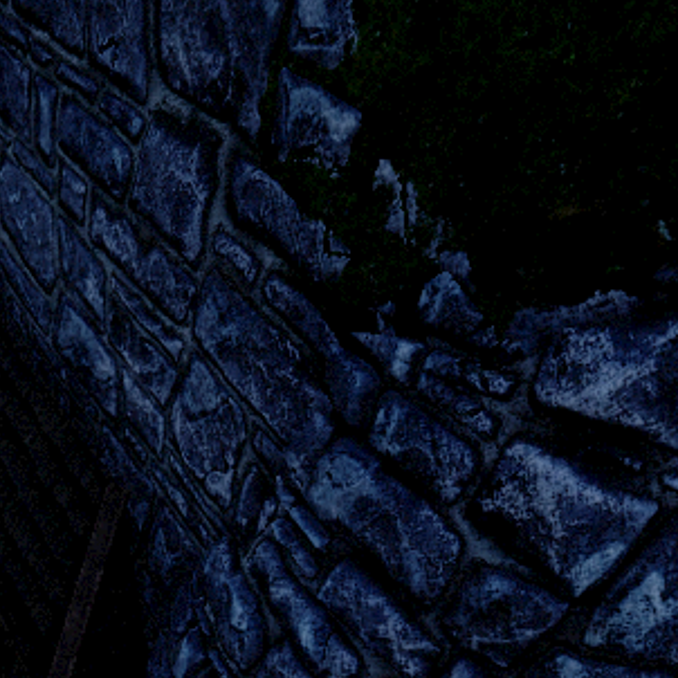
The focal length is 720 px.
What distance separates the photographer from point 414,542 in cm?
297

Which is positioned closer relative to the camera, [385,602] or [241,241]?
[385,602]

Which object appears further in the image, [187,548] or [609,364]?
[187,548]

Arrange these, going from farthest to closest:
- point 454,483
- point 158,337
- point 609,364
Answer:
point 158,337, point 454,483, point 609,364

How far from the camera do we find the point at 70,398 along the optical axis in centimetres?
593

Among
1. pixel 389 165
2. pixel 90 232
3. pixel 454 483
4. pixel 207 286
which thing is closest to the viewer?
pixel 454 483

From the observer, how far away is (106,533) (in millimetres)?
4855

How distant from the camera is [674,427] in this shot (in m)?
2.39

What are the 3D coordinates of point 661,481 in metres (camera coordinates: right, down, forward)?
(1.03, 0.48, 2.40)

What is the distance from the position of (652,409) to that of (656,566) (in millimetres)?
544

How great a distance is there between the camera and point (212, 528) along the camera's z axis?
4.44 metres

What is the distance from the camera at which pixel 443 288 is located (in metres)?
2.87

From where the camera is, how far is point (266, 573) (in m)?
3.70

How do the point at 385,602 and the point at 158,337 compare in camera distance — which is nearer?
the point at 385,602

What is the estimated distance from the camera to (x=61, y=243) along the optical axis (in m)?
5.55

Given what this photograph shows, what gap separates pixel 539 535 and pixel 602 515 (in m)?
0.24

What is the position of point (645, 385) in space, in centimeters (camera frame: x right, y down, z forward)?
(97, 17, 243)

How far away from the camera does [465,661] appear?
2.92m

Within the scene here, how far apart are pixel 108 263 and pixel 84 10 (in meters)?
1.48

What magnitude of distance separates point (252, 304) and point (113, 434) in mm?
2225

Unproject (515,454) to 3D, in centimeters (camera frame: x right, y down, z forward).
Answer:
(63, 43, 264)

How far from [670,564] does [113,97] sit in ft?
13.0

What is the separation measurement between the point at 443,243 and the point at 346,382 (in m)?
0.75
